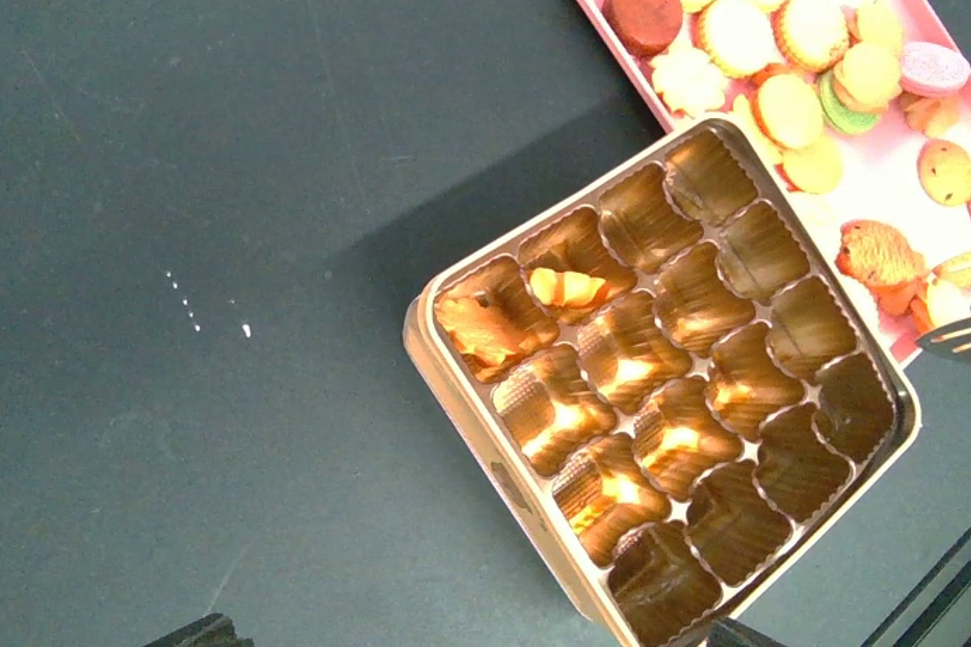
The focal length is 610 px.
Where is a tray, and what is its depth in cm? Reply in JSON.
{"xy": [692, 414], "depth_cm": 28.5}
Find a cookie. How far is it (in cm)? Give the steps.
Location: (945, 161)
Endpoints: (947, 141), (947, 204)
Apparent size = 204 - 141 = 63 px
Real size ≈ 4.1 cm
Depth = focal length * real size / apparent size = 610 * 4.1 / 63 = 39.7 cm
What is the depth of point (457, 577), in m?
0.275
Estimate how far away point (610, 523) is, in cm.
26.8
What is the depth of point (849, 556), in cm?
32.8
